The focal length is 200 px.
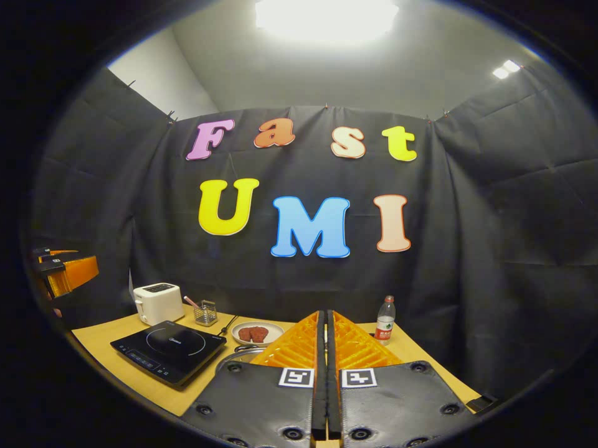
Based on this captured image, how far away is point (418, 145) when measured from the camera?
969 mm

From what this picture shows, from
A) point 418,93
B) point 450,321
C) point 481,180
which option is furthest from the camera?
point 418,93

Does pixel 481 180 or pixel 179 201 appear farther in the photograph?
pixel 179 201

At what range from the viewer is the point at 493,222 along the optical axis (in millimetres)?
547

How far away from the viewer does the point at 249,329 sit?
65.8 cm

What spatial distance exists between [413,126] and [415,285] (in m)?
1.11

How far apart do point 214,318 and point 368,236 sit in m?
0.82

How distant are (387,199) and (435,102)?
216.3 centimetres

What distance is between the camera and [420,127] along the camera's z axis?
39.31 inches

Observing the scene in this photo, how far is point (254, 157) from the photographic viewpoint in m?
1.03

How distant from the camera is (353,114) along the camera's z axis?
1062 millimetres

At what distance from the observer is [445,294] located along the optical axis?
761mm

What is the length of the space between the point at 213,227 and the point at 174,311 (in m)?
0.51

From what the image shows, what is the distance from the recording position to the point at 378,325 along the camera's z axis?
1.911 ft

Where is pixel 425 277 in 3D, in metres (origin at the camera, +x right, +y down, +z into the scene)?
(0.616, 0.303, 0.808)

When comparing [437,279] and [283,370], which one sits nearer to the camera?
[283,370]

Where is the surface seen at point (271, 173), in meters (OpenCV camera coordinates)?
(-0.145, -0.292, 1.001)

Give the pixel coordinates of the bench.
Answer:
[107,345]
